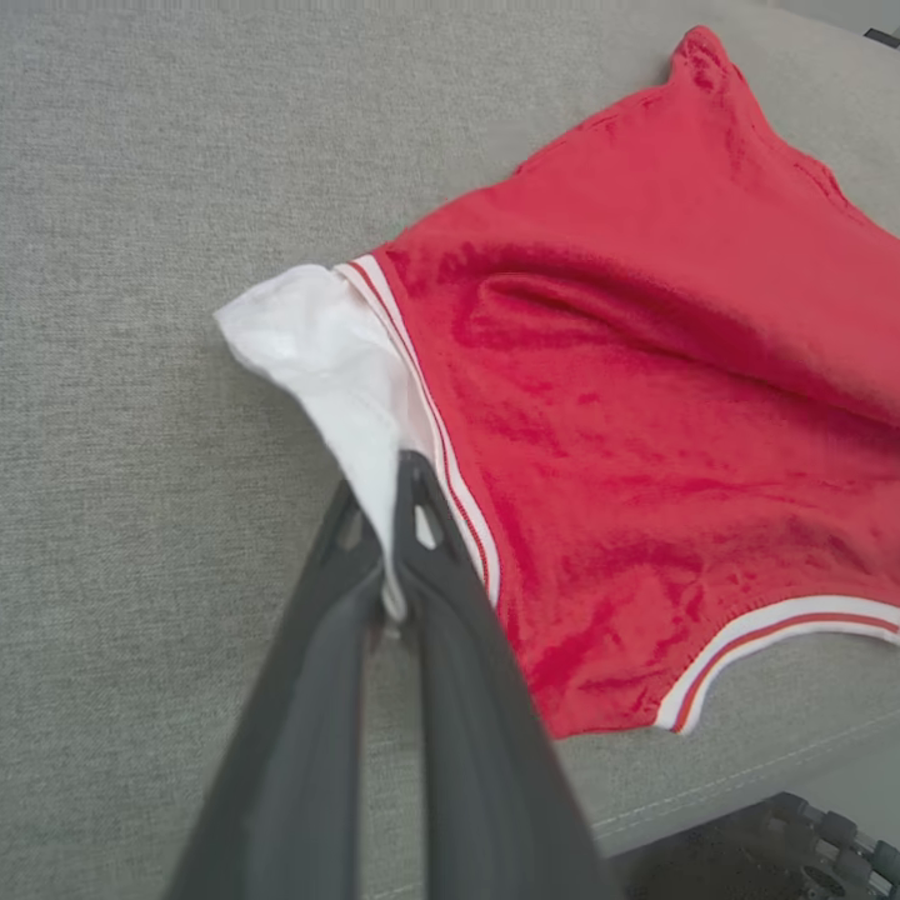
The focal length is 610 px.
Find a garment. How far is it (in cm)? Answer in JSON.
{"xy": [720, 404], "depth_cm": 24.2}
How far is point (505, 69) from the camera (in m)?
0.29
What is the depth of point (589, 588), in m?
0.20
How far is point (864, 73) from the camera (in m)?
0.44
